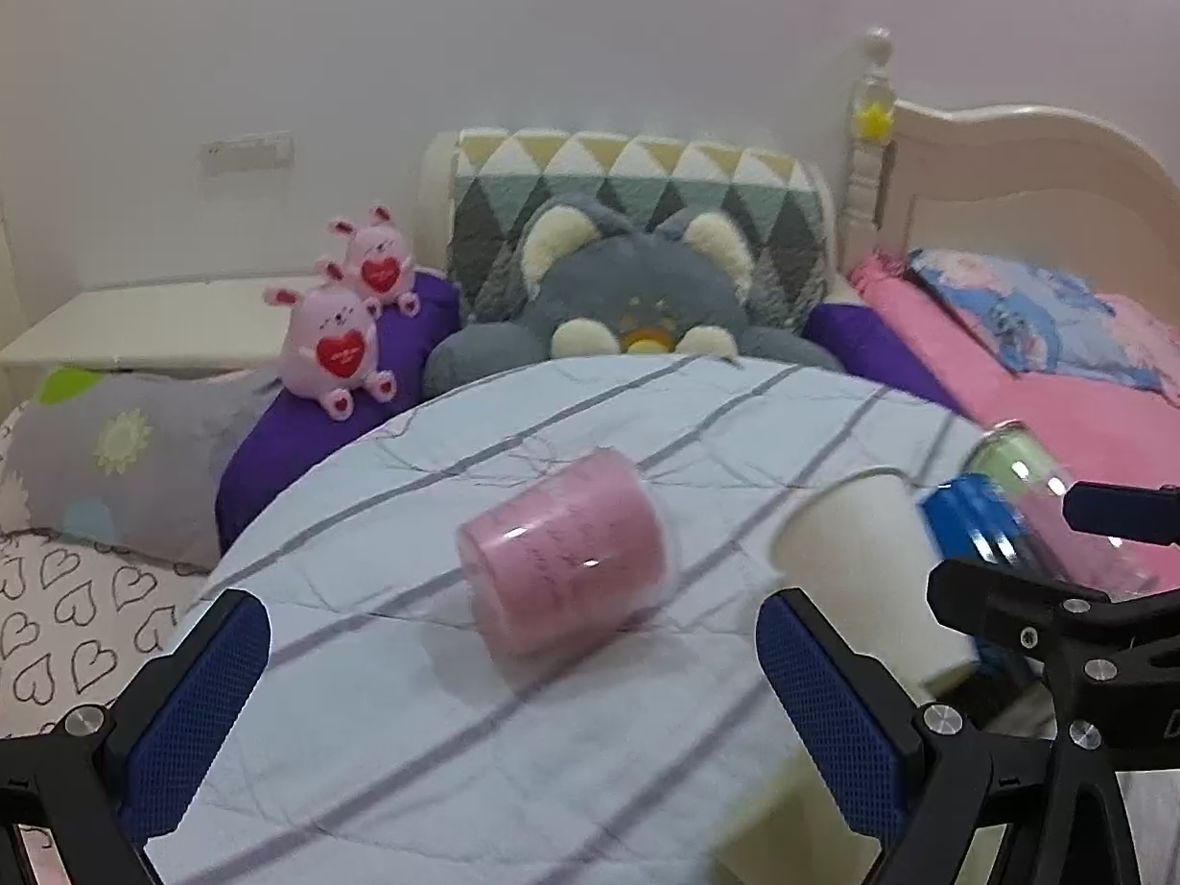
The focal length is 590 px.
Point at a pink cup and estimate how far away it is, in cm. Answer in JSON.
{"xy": [572, 556], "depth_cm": 19.8}
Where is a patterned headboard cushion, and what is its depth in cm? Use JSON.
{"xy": [508, 175], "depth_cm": 92.3}
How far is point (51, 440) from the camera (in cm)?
80.3
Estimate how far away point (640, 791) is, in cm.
16.5
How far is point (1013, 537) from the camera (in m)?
0.18
